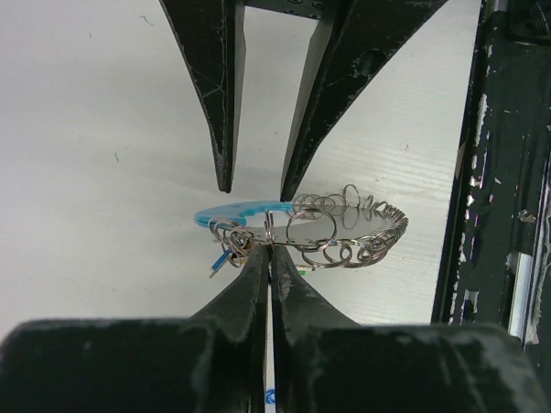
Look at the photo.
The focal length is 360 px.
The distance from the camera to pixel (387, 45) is 9.2 centimeters.
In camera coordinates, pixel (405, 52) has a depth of 32.0 centimeters.
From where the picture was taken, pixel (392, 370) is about 3.1 centimeters away.
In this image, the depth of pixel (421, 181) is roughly 31.1 centimeters.
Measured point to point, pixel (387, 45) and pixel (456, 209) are 25.3 centimeters apart.
